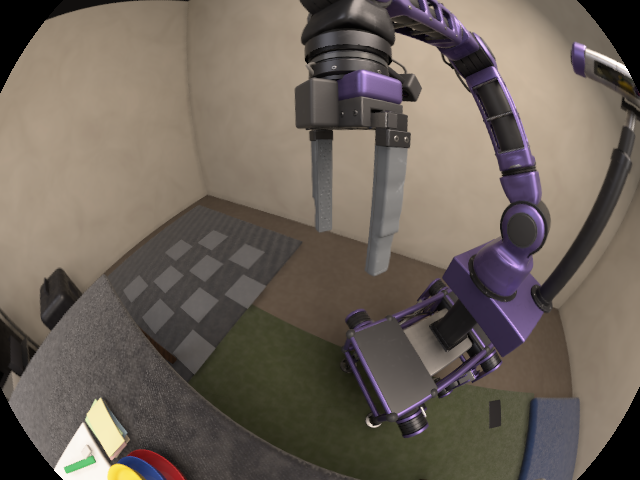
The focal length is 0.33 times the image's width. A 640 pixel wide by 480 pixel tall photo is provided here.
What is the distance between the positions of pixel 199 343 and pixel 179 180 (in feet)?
6.28

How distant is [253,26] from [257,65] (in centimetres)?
38.9

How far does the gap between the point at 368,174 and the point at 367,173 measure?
1.0 cm

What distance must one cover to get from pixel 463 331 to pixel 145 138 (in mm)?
2729

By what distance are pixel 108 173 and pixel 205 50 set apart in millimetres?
1516

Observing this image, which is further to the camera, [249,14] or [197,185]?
[197,185]

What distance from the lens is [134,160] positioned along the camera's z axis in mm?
1434

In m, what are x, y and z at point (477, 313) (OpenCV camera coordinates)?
(0.364, 0.170, 0.375)

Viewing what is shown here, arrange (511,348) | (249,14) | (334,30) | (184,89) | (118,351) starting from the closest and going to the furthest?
(334,30) < (511,348) < (118,351) < (249,14) < (184,89)

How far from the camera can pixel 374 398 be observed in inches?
34.60

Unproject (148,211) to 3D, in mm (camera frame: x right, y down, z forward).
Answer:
(-1885, -313, 1784)

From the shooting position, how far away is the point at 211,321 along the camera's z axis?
1.18 m

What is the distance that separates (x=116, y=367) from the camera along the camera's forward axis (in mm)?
310

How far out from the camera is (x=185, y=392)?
0.33 metres

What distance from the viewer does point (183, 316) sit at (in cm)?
117.7

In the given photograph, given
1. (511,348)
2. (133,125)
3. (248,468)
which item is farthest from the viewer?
(133,125)

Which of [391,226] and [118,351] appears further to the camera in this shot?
[118,351]

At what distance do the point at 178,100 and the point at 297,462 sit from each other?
9.232 feet

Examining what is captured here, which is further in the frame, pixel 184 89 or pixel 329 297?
pixel 184 89

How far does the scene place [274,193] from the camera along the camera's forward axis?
2003mm

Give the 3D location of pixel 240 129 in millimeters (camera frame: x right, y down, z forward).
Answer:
(-749, -1041, 1715)

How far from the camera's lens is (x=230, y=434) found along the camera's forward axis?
0.27 metres

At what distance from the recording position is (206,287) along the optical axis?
138.7 centimetres
